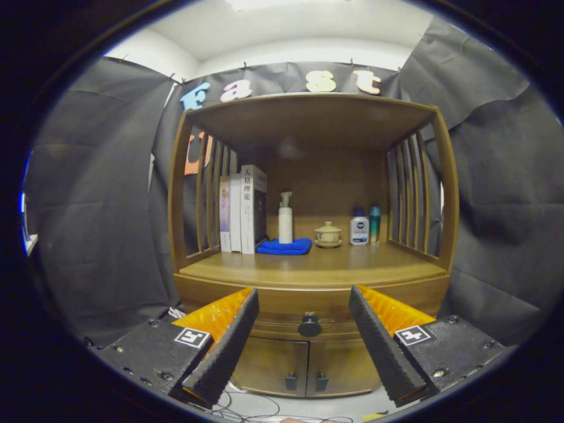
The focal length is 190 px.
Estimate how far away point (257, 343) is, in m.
0.268
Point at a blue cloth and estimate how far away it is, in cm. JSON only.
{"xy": [295, 248], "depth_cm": 49.2}
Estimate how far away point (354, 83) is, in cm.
92.7
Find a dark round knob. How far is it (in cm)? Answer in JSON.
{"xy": [308, 328], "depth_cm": 22.4}
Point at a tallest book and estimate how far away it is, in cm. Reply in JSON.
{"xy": [254, 175], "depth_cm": 48.4}
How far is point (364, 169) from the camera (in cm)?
62.0
